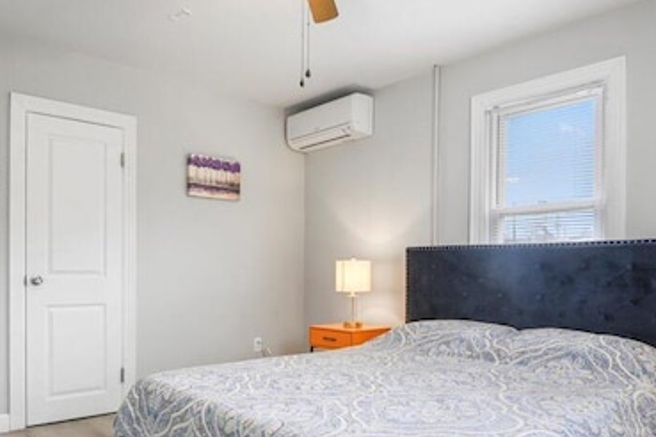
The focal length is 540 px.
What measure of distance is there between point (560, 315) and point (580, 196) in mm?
747

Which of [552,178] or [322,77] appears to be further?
[322,77]

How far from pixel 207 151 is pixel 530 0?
251 cm

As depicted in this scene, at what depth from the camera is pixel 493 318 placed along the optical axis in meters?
3.35

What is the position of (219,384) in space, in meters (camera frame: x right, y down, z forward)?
(-0.44, 0.67, 2.07)

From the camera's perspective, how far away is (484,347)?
114 inches

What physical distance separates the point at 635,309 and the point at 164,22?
308 centimetres

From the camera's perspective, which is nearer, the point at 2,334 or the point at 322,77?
the point at 2,334

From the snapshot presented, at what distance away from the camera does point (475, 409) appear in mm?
1786

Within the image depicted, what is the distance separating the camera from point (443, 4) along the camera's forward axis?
10.4 feet

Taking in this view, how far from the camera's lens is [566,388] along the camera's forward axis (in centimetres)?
222

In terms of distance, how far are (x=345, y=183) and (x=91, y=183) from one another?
204 centimetres

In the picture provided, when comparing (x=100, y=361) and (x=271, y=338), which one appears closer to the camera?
(x=100, y=361)

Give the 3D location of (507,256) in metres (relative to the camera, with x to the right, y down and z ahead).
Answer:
(1.09, 0.25, 3.36)

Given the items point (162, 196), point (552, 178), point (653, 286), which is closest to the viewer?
point (653, 286)

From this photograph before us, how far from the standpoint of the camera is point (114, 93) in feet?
12.7

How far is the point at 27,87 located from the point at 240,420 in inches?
114

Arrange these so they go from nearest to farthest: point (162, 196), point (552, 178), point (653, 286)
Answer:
point (653, 286)
point (552, 178)
point (162, 196)

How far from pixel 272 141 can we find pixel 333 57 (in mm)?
1214

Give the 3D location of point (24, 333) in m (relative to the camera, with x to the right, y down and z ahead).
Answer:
(-1.98, 0.75, 3.29)

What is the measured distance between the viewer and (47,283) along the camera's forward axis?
342cm

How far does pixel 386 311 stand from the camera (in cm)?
424

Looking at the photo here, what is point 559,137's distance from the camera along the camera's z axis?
3.47m
